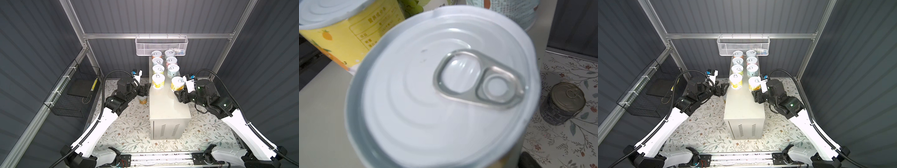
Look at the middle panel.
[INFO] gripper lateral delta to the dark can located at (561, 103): 9.0in to the right
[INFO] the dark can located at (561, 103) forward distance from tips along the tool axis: 8.6in
